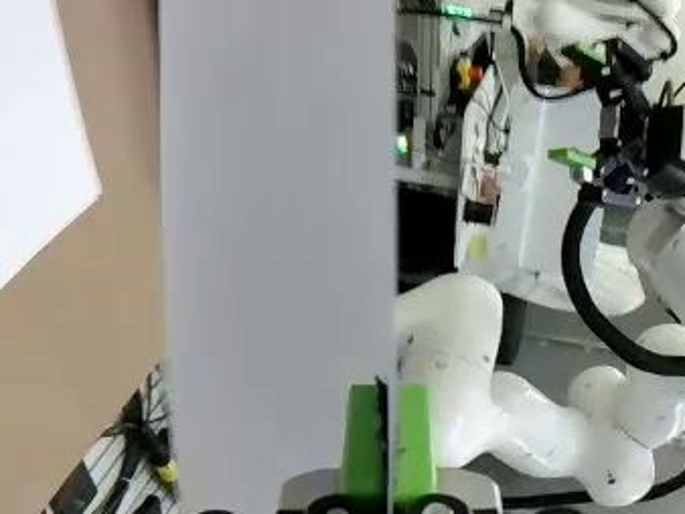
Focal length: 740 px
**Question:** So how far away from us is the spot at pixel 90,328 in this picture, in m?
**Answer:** Roughly 0.527 m from the viewpoint.

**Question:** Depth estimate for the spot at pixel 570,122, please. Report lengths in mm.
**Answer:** Close to 2409 mm.

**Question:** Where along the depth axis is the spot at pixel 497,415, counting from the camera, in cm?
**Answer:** 88.4 cm from the camera.

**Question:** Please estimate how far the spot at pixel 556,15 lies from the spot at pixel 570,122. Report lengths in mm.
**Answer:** Somewhere around 375 mm.

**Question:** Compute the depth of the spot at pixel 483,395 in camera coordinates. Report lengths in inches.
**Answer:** Depth: 33.6 in.

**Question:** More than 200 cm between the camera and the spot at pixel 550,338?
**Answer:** Yep.

